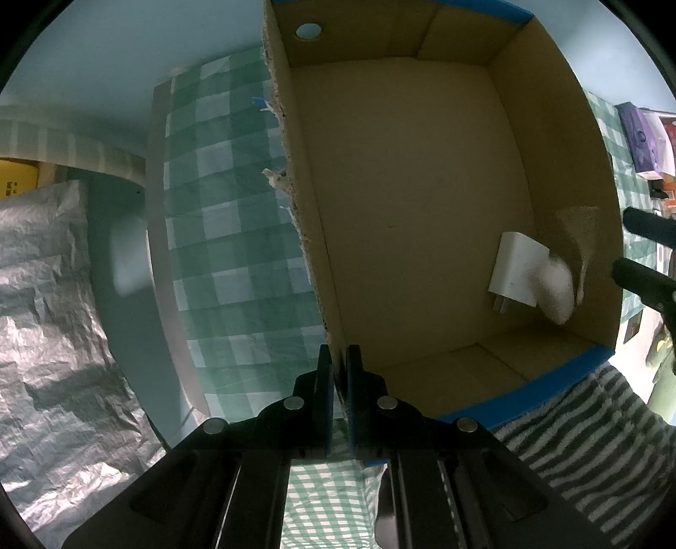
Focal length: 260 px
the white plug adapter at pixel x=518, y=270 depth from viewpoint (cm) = 18.4
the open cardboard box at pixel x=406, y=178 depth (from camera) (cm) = 19.8
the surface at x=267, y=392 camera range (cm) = 22.7
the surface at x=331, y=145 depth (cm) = 19.3
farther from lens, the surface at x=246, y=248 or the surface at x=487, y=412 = surface at x=246, y=248
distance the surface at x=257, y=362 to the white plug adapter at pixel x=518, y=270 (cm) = 24.7
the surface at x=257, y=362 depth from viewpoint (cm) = 22.3
